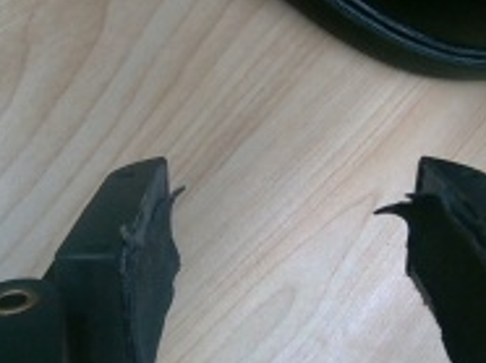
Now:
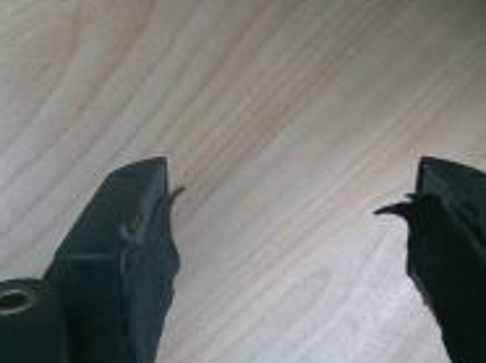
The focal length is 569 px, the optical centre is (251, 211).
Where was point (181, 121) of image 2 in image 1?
[137, 140]
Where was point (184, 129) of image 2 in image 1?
[140, 148]
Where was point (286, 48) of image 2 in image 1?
[243, 58]
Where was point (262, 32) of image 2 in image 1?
[218, 43]
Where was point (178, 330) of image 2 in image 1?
hidden
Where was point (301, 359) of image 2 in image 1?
out of view
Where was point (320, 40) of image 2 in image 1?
[278, 48]
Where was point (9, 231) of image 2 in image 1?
out of view
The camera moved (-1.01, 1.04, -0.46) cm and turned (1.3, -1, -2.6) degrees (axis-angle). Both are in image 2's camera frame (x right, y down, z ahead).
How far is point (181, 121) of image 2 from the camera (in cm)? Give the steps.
In image 1: (137, 140)
Lens distortion: small
Without the rotation = (137, 140) rotated by (-1.3, 1, 2.6) degrees = (151, 148)
Shift in x = 151 - 181 = -30 px
Pixels from centre = 151 - 251 = -100 px
Depth = (focal length × move right - pixels from centre × move ahead) / shift = (569 × (-1.01) - (-100) × (-0.46)) / (-30) = (-574.69 - 46) / (-30) = -620.69 / (-30) = 20.7 cm
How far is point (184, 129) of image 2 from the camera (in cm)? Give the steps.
In image 1: (140, 148)
Lens distortion: small
Without the rotation = (140, 148) rotated by (-1.3, 1, 2.6) degrees = (153, 157)
Shift in x = 153 - 184 = -31 px
Pixels from centre = 153 - 251 = -98 px
Depth = (focal length × move right - pixels from centre × move ahead) / shift = (569 × (-1.01) - (-98) × (-0.46)) / (-31) = (-574.69 - 45.08) / (-31) = -619.77 / (-31) = 20.0 cm
